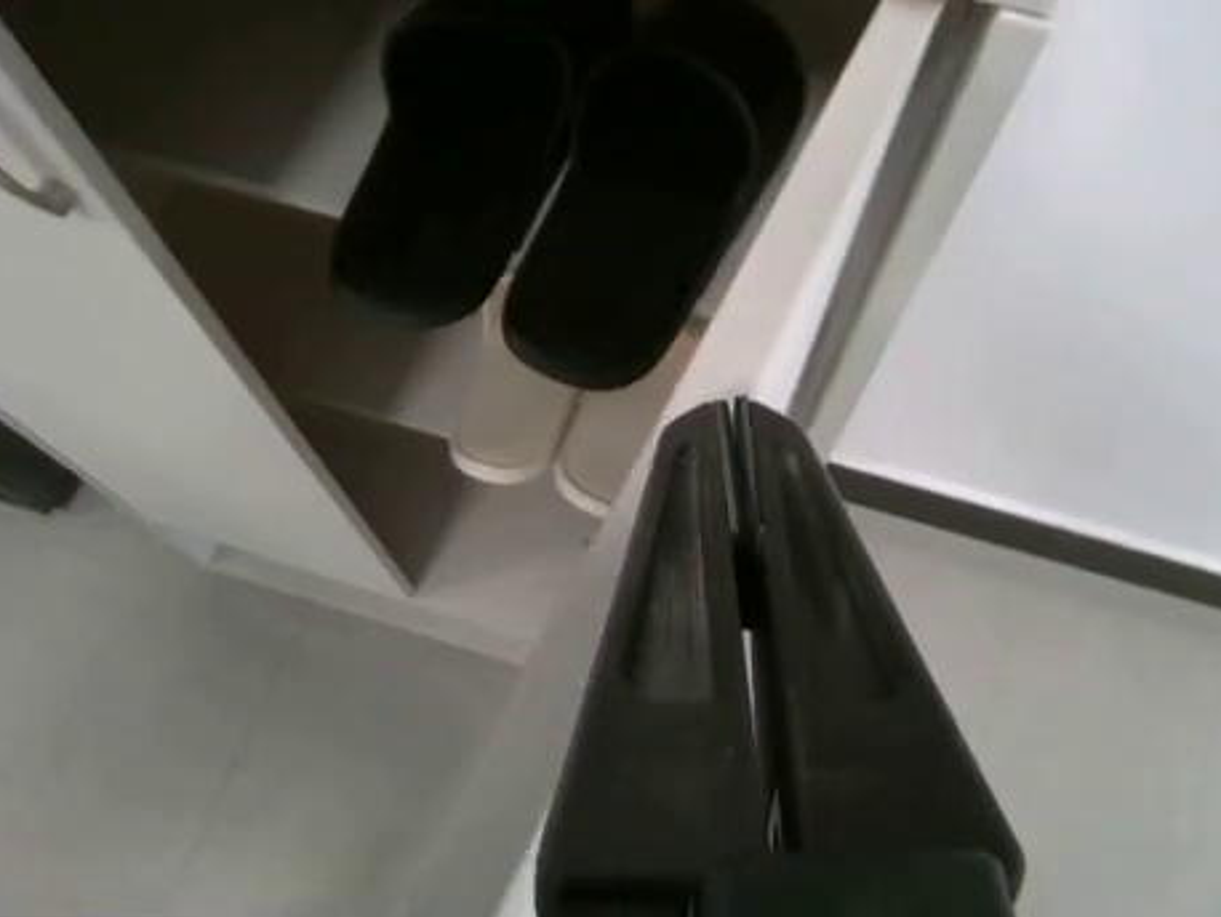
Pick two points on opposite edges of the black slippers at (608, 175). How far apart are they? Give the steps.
True size ≈ 18.8 cm
Endpoints: (390, 97), (741, 223)
Apparent size = √((741 - 390)² + (223 - 97)²) = 373 px
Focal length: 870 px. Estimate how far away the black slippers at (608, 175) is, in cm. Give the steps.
Distance = focal length × true size / apparent size = 870 × 18.8 / 373 = 43.8 cm
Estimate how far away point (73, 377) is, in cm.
53.7
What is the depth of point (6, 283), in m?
0.439
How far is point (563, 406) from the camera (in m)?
0.629
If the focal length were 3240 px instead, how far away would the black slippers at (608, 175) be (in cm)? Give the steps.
Distance = focal length × true size / apparent size = 3240 × 18.8 / 373 = 163.3 cm
